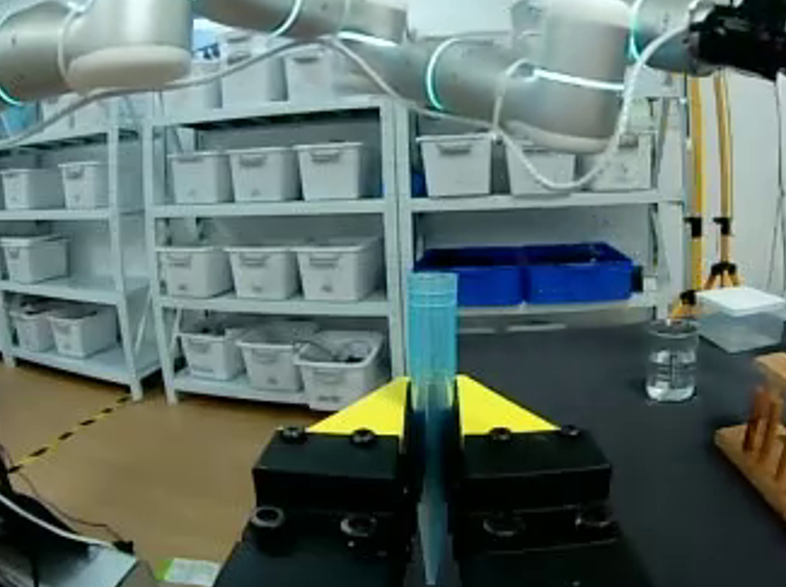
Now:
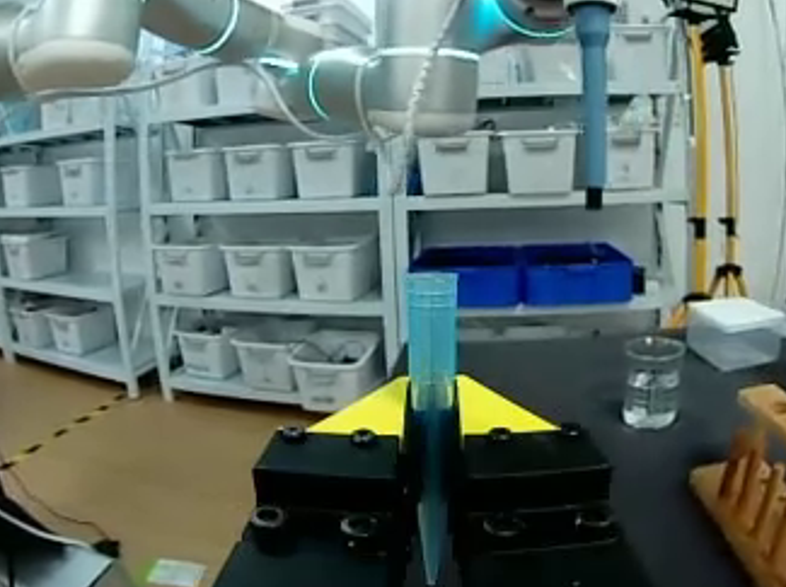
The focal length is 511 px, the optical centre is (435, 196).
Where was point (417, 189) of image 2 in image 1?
[421, 191]
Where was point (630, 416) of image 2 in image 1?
[653, 390]
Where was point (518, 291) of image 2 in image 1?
[520, 290]
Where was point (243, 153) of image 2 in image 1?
[247, 156]
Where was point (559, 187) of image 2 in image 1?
[561, 187]
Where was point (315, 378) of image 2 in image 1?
[321, 377]
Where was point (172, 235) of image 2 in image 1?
[174, 237]
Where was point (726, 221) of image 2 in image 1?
[721, 220]
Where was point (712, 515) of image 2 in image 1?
[737, 465]
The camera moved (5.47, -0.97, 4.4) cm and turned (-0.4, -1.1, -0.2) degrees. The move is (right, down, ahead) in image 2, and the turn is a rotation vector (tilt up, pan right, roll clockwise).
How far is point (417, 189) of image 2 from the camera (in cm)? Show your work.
In image 1: (421, 191)
Lens distortion: small
Without the rotation = (421, 191) rotated by (0.4, 1.1, 0.2) degrees = (431, 187)
Parallax in x = 431 − 417 = 14 px
Pixels from centre = 431 − 435 = -4 px
Depth = (focal length × move right − pixels from centre × move ahead) ÷ parallax = (511 × 5.47 − (-4) × 4.4) ÷ 14 = (2795.17 − (-17.6)) ÷ 14 = 2812.77 ÷ 14 = 200.9 cm
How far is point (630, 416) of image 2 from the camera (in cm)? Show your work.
In image 1: (653, 390)
Lens distortion: too large to triangulate
Estimated depth ≈ 46.4 cm
